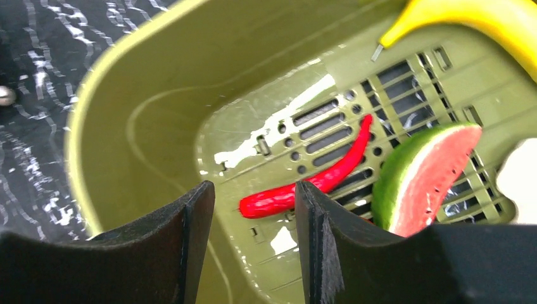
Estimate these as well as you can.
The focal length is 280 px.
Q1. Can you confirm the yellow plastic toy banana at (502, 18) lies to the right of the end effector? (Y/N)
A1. Y

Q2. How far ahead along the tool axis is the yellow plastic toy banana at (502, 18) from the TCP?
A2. 141 mm

